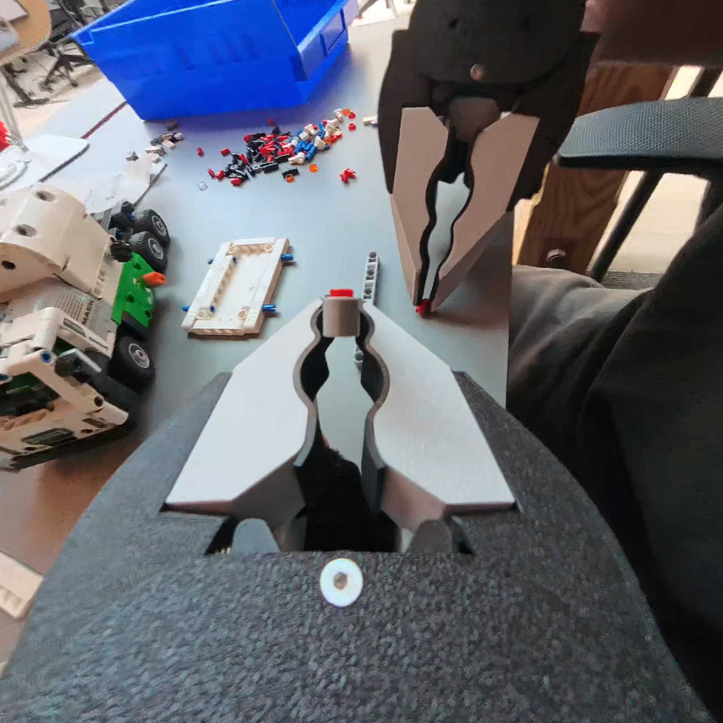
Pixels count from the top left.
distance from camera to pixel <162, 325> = 243 mm
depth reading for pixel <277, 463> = 71 mm
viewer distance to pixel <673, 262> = 207 mm
